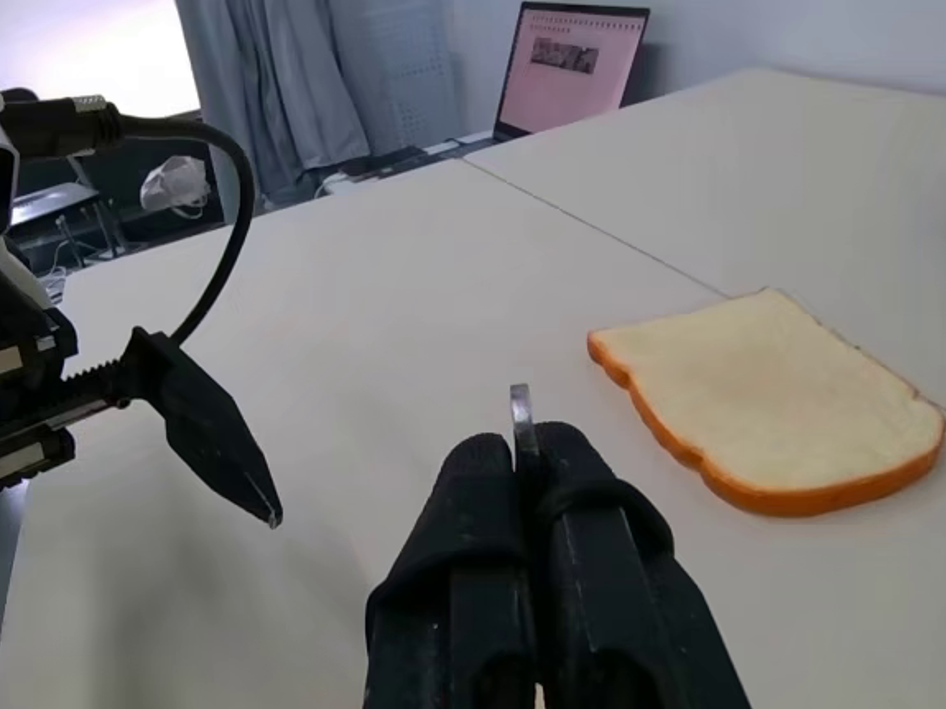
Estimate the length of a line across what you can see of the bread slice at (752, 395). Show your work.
True size ≈ 13.4 cm
Edges: (651, 322), (888, 493)
Apparent size = √((888 − 651)² + (493 − 322)²) = 292 px
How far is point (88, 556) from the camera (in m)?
0.281
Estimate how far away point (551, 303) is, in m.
0.392
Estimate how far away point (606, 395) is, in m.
0.313
